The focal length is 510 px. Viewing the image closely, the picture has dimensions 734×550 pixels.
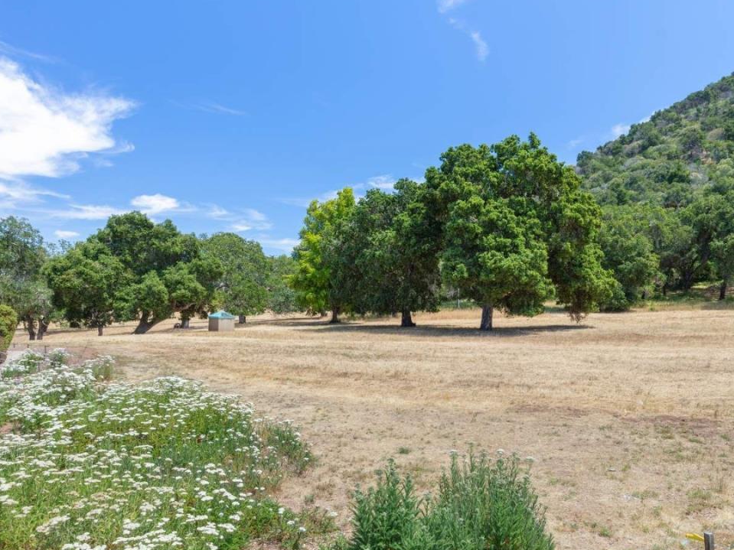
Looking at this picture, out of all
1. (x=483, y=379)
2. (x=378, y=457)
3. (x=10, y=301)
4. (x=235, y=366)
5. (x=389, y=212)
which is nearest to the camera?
(x=378, y=457)

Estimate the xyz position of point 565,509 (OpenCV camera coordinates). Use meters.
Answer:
(2.09, 2.45, 5.01)

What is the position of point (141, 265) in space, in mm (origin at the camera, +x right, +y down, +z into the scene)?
(-15237, -585, 36514)

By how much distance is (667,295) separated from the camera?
46.8m

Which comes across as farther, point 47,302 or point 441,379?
point 47,302

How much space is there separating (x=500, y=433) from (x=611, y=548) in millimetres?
3751

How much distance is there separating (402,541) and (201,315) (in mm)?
38024

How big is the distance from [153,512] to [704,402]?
9.73m

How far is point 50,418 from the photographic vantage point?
26.7 ft

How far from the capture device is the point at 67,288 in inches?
1311

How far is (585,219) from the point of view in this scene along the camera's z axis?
26.3m

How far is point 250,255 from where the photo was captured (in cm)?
6430

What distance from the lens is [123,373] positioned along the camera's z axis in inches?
536

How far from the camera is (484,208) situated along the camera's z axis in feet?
85.6

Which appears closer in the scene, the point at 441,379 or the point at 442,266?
the point at 441,379

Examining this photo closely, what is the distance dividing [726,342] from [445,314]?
25553mm

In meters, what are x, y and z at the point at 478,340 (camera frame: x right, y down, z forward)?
(5.27, 3.05, 23.09)

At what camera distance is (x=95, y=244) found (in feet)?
117

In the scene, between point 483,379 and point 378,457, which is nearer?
point 378,457

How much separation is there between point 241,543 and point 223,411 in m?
4.11

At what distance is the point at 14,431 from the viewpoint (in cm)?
808

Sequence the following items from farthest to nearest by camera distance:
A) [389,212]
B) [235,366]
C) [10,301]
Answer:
[10,301]
[389,212]
[235,366]

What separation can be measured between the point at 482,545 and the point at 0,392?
9.25 metres
